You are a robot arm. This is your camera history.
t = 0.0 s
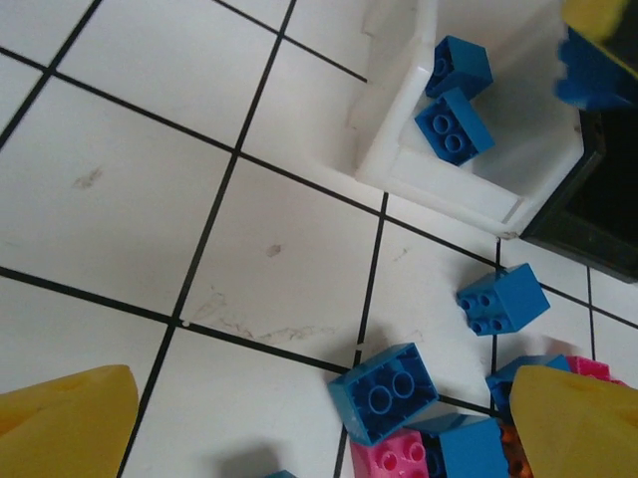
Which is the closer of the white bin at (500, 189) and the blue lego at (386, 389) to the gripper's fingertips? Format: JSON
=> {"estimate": "blue lego"}
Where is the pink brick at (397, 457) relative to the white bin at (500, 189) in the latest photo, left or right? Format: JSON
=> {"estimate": "left"}
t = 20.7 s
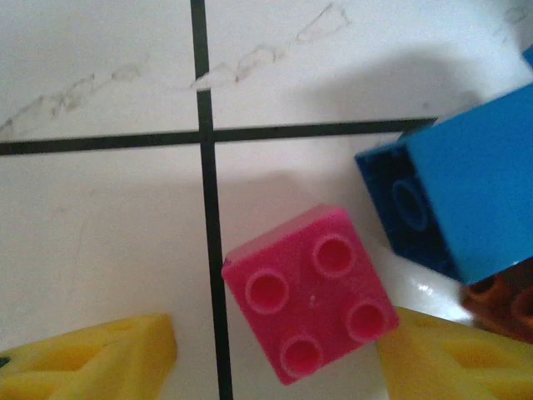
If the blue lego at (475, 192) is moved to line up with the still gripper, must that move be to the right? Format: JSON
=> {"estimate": false}
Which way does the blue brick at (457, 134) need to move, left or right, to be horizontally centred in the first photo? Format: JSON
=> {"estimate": "left"}
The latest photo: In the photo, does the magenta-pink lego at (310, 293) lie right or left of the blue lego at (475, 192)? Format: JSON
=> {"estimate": "left"}
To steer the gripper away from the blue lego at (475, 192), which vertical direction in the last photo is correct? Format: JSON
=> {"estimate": "down"}
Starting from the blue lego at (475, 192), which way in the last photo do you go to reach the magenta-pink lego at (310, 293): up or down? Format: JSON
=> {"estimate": "down"}
